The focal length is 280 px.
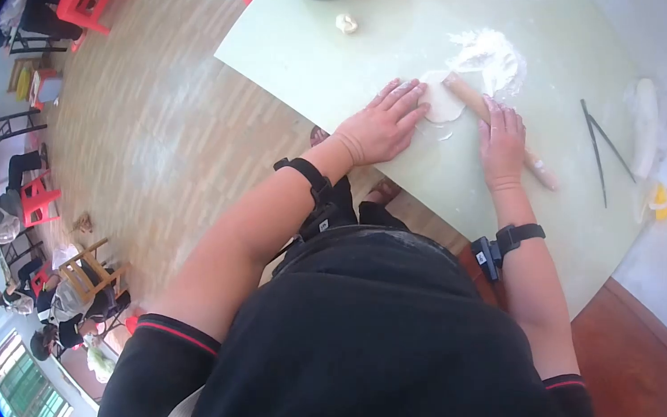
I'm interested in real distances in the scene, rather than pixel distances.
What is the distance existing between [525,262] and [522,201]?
97 millimetres

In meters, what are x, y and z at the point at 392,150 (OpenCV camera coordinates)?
(0.084, -0.084, 0.384)

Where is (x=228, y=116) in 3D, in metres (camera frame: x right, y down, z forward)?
(-0.462, -0.391, 1.089)

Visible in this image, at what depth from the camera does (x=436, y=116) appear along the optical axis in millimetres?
387

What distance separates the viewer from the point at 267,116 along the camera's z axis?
1081 millimetres

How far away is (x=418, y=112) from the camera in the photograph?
1.199ft

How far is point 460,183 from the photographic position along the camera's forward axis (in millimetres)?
414

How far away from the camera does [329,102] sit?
0.401 m

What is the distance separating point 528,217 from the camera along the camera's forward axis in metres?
0.317

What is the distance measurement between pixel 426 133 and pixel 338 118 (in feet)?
0.453

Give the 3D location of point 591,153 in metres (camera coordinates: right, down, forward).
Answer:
(0.510, -0.114, 0.360)

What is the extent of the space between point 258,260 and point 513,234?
1.050 ft

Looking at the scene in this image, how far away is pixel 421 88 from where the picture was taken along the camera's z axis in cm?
36.6

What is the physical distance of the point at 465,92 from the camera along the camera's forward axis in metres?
0.350

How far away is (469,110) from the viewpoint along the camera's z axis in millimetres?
377
